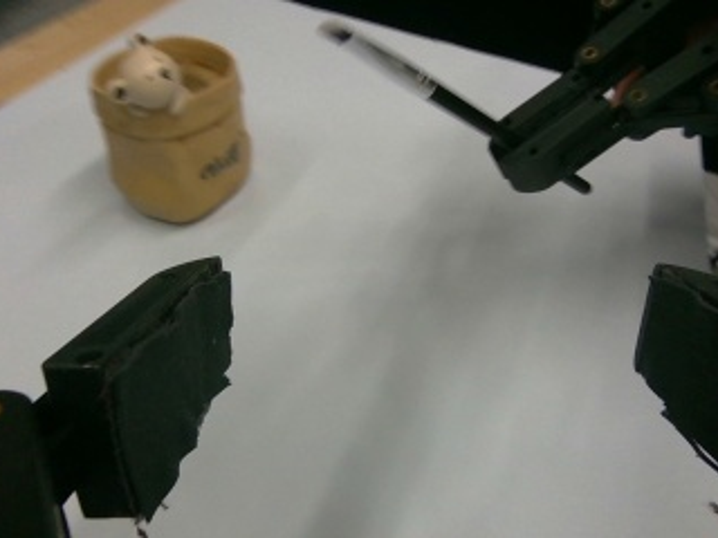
Question: Measure how much further back point (x=106, y=191) is relative to point (x=575, y=180). (in inches)
Answer: 5.3 inches

Question: Measure how much further back point (x=674, y=247) is relative to point (x=189, y=330). (in inches)
Answer: 9.1 inches

Question: Measure how much further back point (x=698, y=184) is relative to point (x=149, y=99). (in inches)
Answer: 4.9 inches

Question: How far is point (x=593, y=97) from where the picture was taken (inches)?
Answer: 6.1 inches

